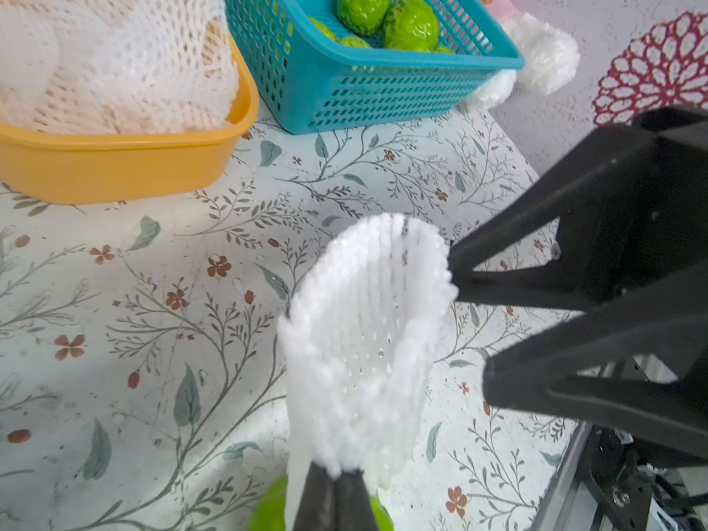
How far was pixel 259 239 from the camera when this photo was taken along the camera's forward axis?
256mm

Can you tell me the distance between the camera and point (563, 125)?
577 mm

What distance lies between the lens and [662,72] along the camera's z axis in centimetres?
48.8

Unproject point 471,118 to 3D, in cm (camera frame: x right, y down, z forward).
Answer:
(17.6, -20.7, 54.0)

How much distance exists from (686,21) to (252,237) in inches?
23.32

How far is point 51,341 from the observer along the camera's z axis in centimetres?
16.8

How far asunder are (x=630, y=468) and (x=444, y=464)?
20.8cm

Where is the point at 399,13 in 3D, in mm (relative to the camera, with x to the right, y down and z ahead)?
(55, -292, 442)

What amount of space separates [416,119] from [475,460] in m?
0.370

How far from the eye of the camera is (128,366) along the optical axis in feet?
0.590

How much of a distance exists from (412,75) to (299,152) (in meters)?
0.125

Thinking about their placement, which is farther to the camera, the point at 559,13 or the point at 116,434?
the point at 559,13

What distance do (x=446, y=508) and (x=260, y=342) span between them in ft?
0.538

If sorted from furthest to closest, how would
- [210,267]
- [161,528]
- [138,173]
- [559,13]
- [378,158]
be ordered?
1. [559,13]
2. [378,158]
3. [210,267]
4. [138,173]
5. [161,528]

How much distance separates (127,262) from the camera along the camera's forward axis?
0.667 feet

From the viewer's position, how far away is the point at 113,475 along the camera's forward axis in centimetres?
15.7

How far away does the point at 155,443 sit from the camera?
0.170 m

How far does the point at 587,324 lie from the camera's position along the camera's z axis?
0.280 feet

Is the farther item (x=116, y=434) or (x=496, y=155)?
(x=496, y=155)

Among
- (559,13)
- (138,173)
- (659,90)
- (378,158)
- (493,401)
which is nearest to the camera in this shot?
(493,401)

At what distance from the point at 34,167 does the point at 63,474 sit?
0.452ft

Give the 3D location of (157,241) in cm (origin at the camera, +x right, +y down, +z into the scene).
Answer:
(-12.7, -1.4, 21.8)

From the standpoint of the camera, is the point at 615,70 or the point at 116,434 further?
the point at 615,70
